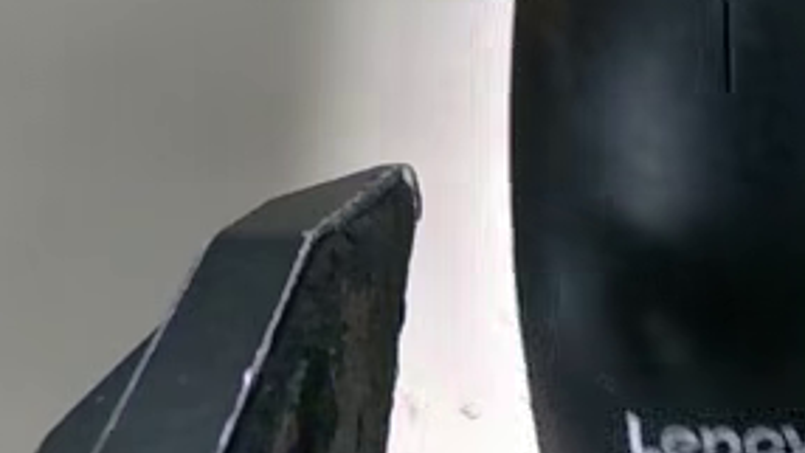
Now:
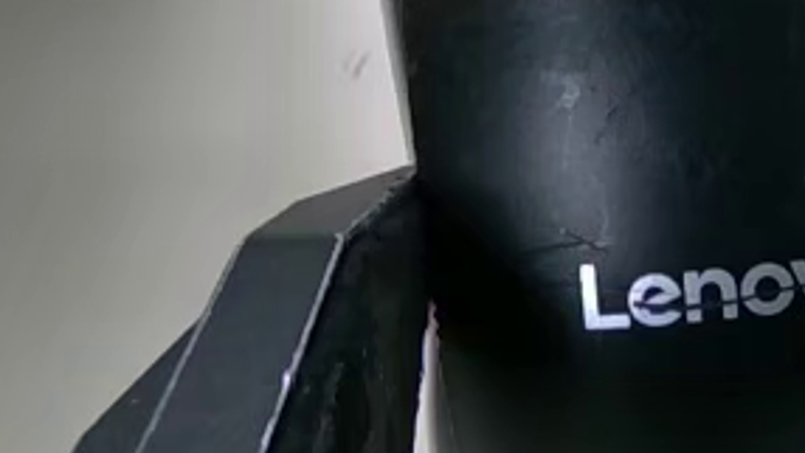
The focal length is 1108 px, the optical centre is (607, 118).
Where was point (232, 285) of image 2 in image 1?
on the gripper
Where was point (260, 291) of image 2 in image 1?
on the gripper
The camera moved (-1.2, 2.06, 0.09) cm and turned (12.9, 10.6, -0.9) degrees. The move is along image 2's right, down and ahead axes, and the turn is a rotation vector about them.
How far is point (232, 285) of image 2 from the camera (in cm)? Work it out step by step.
Match in image 1: it moves with the camera, so can't triangulate
Estimated depth ~ 6.8 cm
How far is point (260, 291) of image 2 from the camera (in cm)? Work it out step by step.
Match in image 1: it moves with the camera, so can't triangulate
Estimated depth ~ 6.7 cm
